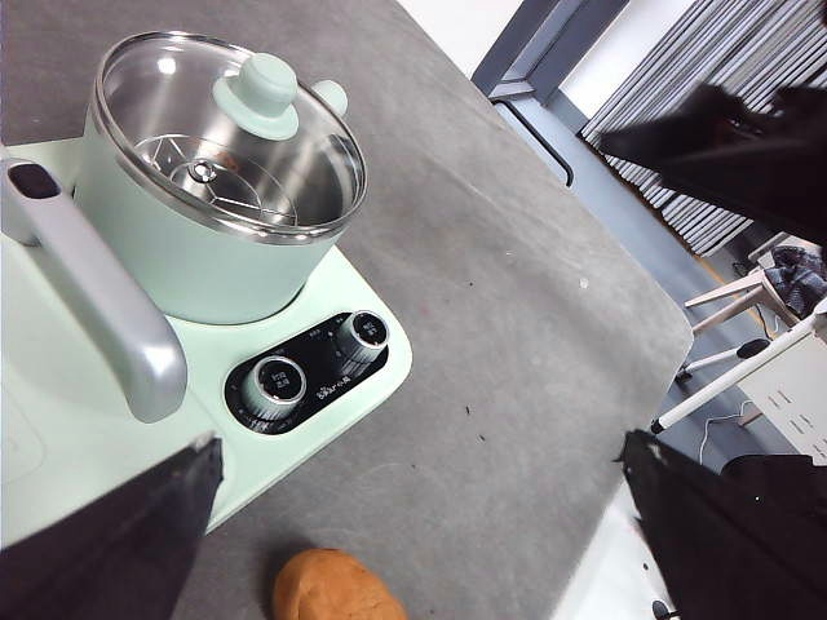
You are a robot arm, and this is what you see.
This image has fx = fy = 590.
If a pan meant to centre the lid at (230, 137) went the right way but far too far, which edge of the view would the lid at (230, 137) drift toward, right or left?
right

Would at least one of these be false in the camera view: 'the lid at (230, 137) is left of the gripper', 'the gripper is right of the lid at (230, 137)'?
no

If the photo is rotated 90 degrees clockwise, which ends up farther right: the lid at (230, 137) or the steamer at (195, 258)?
the lid

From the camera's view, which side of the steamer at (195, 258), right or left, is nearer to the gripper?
right

